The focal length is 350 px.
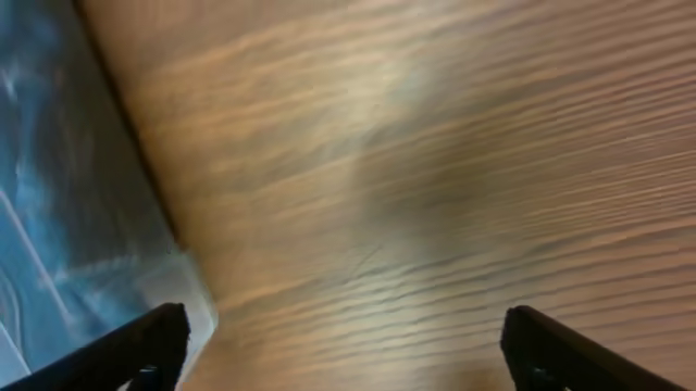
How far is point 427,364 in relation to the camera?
0.831 ft

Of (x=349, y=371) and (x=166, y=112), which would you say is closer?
(x=166, y=112)

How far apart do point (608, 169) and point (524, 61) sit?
78mm

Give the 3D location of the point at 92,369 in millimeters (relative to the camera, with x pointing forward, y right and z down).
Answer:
(61, -44, 31)

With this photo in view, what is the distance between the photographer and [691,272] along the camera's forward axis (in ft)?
0.67

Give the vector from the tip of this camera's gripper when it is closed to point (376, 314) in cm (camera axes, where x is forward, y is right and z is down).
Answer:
(15.5, 2.3, 5.0)

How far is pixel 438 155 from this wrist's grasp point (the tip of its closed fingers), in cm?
14.1

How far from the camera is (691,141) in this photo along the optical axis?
0.18 metres

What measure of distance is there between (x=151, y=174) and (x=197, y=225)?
1.90 inches

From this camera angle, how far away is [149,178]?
0.25m

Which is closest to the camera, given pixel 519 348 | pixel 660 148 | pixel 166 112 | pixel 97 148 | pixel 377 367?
pixel 519 348

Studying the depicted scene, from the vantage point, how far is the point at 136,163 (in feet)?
0.80

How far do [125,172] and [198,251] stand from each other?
0.07 m

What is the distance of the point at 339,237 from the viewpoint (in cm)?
23.8

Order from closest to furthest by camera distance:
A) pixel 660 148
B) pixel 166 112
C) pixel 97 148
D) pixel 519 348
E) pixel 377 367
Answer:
1. pixel 519 348
2. pixel 660 148
3. pixel 97 148
4. pixel 166 112
5. pixel 377 367

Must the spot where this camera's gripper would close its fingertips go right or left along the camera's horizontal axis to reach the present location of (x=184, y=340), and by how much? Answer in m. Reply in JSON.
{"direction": "left", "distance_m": 0.043}

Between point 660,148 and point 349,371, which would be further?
point 349,371

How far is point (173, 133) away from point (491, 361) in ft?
0.88

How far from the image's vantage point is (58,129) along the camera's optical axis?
0.18 metres

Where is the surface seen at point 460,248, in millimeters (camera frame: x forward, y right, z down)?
(224, 74, 34)

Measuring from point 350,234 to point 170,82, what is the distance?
155 millimetres

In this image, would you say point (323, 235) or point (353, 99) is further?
point (323, 235)

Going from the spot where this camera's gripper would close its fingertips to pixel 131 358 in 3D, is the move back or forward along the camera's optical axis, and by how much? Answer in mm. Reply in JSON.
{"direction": "back", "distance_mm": 24}

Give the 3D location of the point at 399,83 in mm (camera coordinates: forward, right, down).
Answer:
(203, 32, -64)

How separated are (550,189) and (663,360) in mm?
136

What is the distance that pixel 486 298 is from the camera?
0.23 m

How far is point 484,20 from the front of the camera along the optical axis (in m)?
0.19
